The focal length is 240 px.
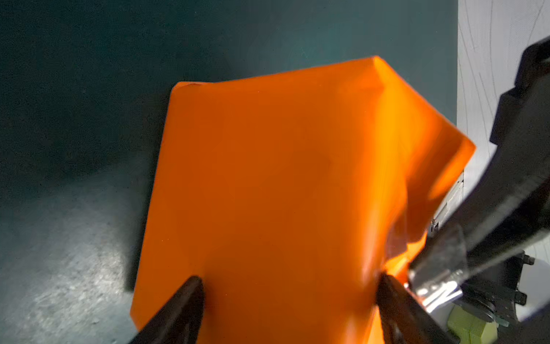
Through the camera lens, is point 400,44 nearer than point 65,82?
No

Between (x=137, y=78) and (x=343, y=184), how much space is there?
131mm

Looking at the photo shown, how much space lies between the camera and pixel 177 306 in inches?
3.24

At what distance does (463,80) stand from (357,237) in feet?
1.946

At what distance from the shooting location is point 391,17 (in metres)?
0.286

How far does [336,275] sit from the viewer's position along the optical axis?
79 millimetres

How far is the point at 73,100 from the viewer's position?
0.129m

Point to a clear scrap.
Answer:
(440, 263)

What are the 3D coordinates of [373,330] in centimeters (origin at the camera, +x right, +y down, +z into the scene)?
(3.5, 5.1, 8.6)

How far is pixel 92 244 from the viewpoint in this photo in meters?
0.146

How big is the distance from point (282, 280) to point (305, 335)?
0.056 feet

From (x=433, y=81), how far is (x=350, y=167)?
421 mm

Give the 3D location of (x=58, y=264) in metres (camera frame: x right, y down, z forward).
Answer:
(-0.113, 0.045, 0.139)

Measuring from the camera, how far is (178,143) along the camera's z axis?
13.7cm

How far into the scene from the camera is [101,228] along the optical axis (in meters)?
0.147

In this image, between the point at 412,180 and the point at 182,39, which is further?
the point at 182,39

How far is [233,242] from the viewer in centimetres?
10.3

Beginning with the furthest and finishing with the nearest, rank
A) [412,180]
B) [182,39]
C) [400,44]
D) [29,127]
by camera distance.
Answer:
[400,44], [182,39], [29,127], [412,180]
